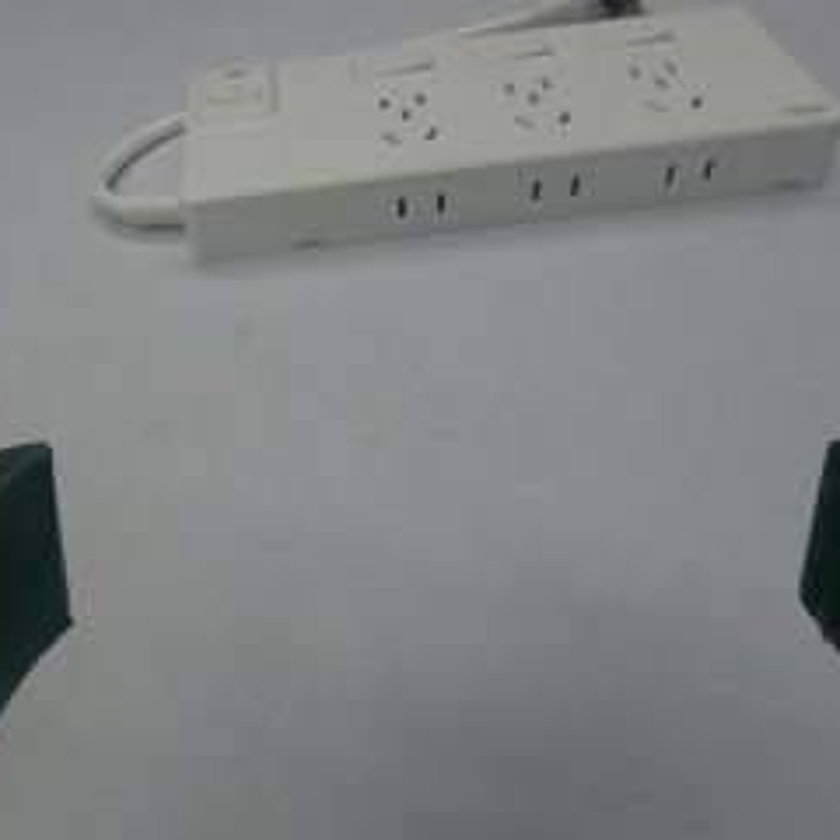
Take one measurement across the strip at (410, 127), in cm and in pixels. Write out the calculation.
Real size ~ 25.3 cm
Edges: (99, 167), (814, 77)
Size in the image = sqrt((814 - 99)**2 + (167 - 77)**2) = 721 px
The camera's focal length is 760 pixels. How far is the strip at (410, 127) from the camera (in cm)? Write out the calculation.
Depth = focal length * real size / size in the image = 760 * 25.3 / 721 = 26.7 cm
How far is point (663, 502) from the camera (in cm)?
17.8
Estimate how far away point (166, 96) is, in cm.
33.3
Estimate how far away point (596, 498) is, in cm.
18.0
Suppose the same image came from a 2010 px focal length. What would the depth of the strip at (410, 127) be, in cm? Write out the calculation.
Depth = focal length * real size / size in the image = 2010 * 25.3 / 721 = 70.5 cm
